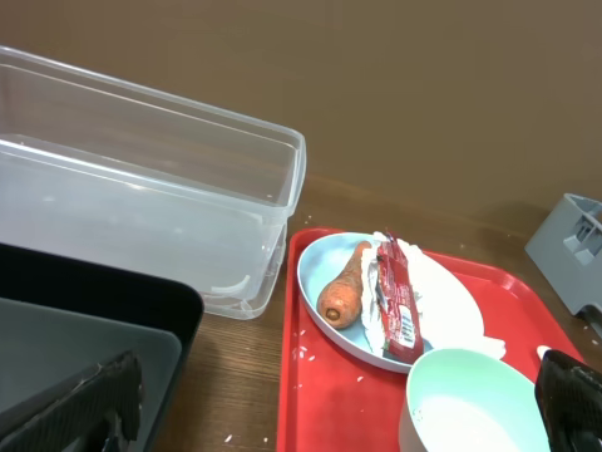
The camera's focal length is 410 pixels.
### Compared with the jaws, is the red shiny wrapper on the left or the right?
Right, as far as I can tell.

### What forward advance puts the fingertips level with the carrot (inches)? A rough figure will do.
8 in in the pointing direction.

### How much reach is still needed along the approach axis to get level with the red shiny wrapper (inches)? A rough figure will do.
8 in more.

